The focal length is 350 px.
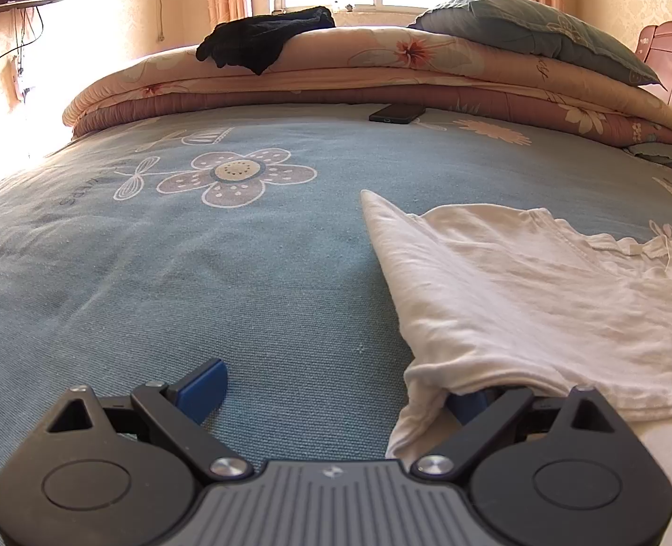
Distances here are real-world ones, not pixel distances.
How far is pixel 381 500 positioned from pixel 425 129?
0.573 m

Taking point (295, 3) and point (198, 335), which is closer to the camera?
point (198, 335)

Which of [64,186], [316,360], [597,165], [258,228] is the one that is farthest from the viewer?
[597,165]

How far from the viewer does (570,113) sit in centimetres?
67.4

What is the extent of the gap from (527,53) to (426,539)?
3.059 ft

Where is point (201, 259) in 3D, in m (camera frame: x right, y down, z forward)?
(-0.093, -0.010, 0.229)

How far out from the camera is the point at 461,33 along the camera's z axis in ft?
2.122

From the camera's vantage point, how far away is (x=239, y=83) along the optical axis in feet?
2.393

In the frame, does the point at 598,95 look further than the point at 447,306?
Yes

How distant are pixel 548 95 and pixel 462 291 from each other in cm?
83.0

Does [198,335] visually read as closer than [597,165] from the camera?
Yes

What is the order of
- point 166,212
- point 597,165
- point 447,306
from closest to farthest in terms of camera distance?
point 447,306, point 166,212, point 597,165

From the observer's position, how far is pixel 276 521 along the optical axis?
45 millimetres

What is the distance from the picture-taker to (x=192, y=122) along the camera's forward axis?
62.5 cm

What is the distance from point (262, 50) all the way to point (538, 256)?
708 mm

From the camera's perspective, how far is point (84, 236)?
263mm

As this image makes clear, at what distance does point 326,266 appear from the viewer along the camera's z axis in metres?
0.220

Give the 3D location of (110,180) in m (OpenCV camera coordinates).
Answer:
(-0.290, -0.120, 0.373)

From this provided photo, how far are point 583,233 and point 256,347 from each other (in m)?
0.304

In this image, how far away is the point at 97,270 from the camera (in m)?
0.224

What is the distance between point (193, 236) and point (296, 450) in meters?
0.193

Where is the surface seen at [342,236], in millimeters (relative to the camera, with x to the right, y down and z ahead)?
(5, -26, 251)

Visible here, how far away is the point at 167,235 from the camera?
0.261m
